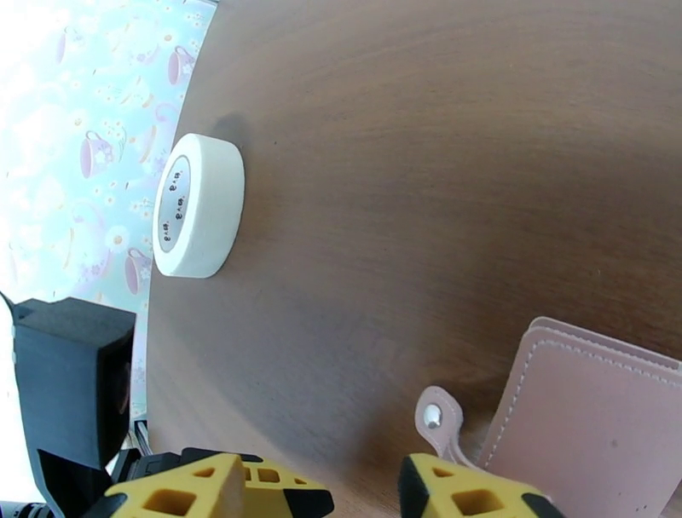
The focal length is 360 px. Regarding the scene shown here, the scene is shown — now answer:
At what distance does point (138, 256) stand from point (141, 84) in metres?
0.249

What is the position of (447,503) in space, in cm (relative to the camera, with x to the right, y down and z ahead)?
(2.4, 4.8, 6.3)

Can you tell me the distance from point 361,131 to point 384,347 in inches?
4.07

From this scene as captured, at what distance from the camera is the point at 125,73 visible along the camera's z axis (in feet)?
1.194

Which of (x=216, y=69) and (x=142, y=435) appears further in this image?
(x=142, y=435)

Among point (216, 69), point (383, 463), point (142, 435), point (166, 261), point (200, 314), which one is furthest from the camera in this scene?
point (142, 435)

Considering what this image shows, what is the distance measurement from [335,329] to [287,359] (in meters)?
0.044

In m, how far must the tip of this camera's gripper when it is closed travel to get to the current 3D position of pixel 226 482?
0.034

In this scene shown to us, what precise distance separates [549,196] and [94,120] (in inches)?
20.04

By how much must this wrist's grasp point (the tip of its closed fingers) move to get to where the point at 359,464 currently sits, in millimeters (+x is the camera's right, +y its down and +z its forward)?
(9, 41, 70)

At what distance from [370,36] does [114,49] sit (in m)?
0.417

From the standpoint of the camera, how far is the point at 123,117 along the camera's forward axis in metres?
0.386

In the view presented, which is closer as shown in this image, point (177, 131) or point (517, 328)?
point (517, 328)

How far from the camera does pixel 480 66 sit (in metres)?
0.119

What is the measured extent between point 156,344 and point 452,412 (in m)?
0.369

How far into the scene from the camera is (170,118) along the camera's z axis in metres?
0.433

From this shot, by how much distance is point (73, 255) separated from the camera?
38.6 centimetres

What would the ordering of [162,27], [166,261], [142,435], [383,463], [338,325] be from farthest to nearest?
[142,435] → [162,27] → [166,261] → [338,325] → [383,463]

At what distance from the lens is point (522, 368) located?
0.107 m

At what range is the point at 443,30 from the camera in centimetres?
13.0

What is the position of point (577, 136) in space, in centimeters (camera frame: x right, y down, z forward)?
(8.3, -5.0, 9.4)

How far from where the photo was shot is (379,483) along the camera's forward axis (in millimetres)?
150

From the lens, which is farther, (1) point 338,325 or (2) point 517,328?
(1) point 338,325

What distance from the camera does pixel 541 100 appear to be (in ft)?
0.334

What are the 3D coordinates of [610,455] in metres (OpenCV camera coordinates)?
(0.088, 0.056, 0.076)

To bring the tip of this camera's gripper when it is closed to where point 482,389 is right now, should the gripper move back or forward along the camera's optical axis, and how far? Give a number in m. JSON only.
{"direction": "forward", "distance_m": 0.030}

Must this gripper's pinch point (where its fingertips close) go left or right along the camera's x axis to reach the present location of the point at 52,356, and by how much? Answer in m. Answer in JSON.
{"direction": "left", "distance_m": 0.074}
